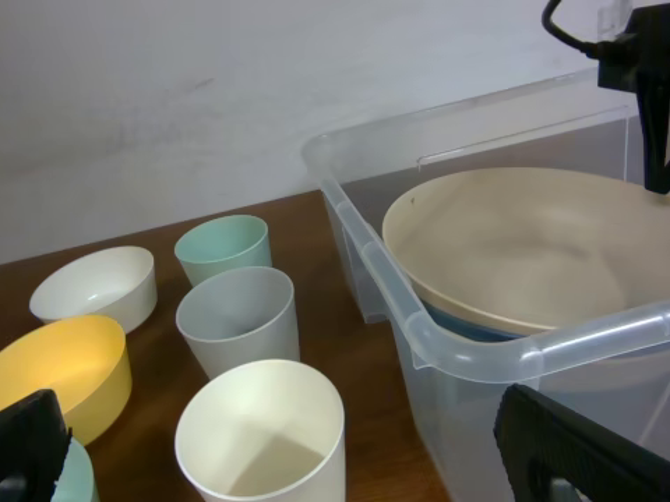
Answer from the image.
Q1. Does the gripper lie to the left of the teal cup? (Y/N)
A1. N

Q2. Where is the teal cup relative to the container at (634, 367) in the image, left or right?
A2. left

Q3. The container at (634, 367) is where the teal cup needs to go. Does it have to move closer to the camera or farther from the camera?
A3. closer

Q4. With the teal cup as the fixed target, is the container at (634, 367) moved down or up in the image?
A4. up

